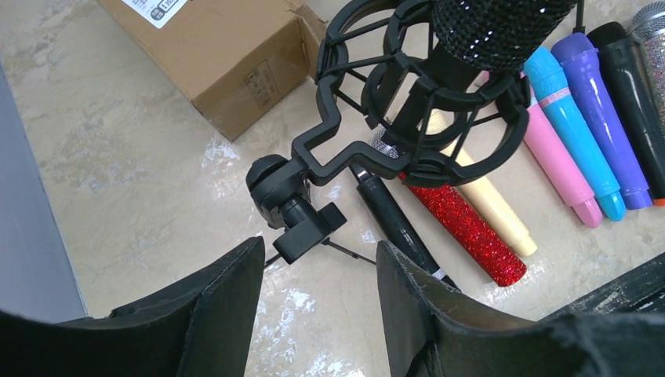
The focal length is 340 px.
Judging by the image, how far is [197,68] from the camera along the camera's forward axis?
1.020 ft

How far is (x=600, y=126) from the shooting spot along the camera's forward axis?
1.373ft

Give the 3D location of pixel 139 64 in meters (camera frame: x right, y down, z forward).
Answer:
(-0.264, -0.167, 0.447)

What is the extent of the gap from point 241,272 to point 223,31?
28.2 centimetres

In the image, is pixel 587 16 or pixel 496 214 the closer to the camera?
pixel 496 214

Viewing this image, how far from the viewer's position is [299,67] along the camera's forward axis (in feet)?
1.325

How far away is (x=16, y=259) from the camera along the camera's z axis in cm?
37.3

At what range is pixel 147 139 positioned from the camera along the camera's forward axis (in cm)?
43.0

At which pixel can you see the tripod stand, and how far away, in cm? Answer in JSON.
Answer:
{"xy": [278, 181], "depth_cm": 11.1}

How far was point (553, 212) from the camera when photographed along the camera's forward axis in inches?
16.85

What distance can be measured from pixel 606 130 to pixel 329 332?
42.0 cm

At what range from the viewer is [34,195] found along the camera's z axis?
1.362 ft

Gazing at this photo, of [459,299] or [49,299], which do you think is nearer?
[459,299]

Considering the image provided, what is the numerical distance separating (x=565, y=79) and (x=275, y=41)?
35.6 cm

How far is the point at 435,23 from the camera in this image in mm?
114

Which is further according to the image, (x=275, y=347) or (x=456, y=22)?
(x=275, y=347)

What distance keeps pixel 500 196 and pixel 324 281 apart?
0.761 feet

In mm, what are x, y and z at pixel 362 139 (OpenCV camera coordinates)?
(33, -65, 437)
